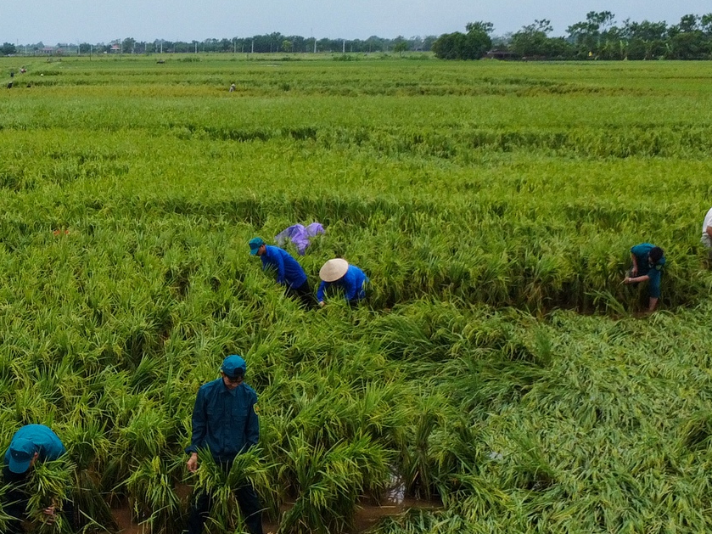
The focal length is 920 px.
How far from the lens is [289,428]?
646 cm

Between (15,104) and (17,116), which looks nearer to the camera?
(17,116)

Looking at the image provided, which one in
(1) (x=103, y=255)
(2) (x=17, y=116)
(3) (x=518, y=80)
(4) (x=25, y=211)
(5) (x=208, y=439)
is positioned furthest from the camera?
(3) (x=518, y=80)

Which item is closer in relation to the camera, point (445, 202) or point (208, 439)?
point (208, 439)

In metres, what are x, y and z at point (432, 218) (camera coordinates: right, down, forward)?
(0.94, -0.67, 14.57)

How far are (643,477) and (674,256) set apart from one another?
626 centimetres

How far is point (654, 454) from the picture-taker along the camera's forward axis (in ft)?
24.4

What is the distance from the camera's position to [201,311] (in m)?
9.03

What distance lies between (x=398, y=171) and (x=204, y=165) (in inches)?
147

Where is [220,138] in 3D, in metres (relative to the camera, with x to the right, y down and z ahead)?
(-3.62, -3.33, 24.40)

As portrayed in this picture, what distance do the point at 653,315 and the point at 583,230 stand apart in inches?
121

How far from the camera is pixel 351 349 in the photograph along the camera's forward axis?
28.1 ft

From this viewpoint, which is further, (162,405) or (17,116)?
(17,116)

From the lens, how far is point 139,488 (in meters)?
5.77

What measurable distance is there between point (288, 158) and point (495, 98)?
2251 cm

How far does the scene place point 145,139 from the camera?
23172 millimetres

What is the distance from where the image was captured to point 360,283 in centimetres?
964

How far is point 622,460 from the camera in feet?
23.9

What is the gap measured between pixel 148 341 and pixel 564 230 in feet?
25.1

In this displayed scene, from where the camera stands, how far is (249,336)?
8.55 metres

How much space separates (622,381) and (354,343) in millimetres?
2300

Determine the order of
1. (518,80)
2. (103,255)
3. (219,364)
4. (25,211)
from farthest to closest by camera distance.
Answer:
1. (518,80)
2. (25,211)
3. (103,255)
4. (219,364)

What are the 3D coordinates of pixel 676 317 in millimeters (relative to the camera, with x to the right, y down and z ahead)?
(3244, 618, 11508)
